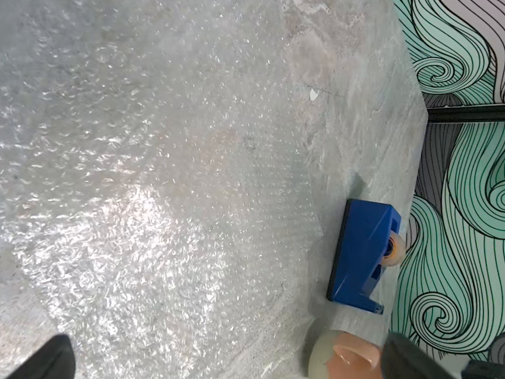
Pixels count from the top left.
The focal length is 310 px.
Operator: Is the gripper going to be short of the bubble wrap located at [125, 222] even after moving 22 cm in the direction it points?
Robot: no
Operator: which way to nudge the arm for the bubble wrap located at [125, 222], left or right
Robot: I'd say left.
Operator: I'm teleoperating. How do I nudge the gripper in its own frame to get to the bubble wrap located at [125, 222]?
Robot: Shift 7.1 cm to the left, 4.2 cm down and 11.5 cm forward.
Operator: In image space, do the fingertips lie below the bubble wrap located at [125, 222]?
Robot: Yes.
